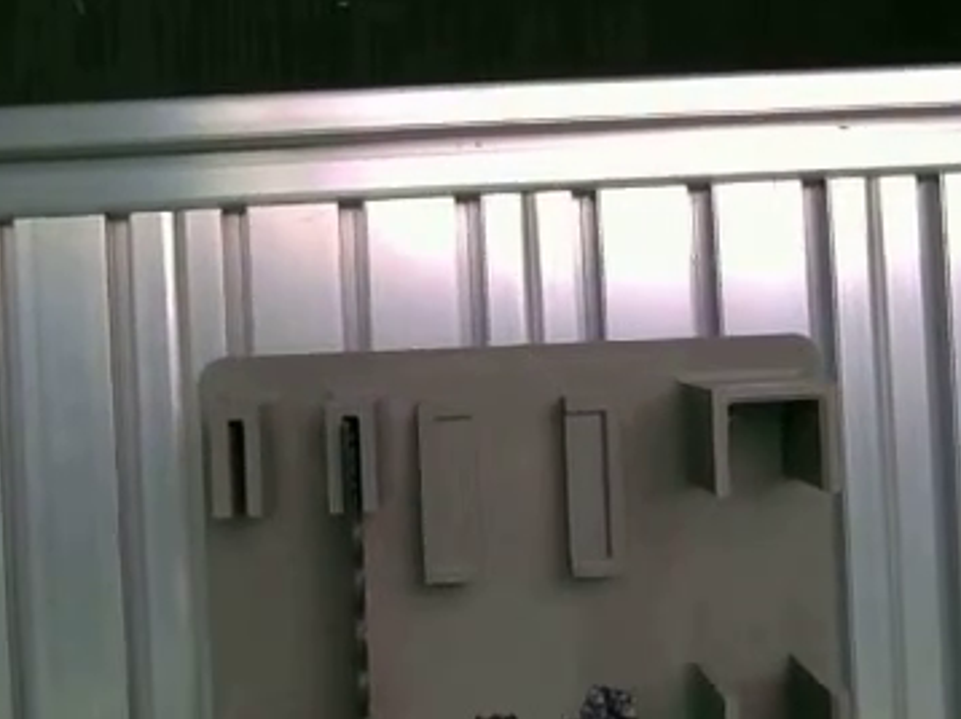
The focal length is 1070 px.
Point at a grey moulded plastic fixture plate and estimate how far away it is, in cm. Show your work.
Pixel: (454, 537)
Edge pixels: (213, 617), (837, 593)
Apparent size = sqrt((837 - 213)^2 + (617 - 593)^2) = 624 px
Real size: about 20.9 cm
Depth = focal length * real size / apparent size = 1070 * 20.9 / 624 = 35.8 cm
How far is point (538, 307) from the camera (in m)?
0.363
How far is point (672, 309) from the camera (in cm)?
36.4
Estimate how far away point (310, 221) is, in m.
0.362
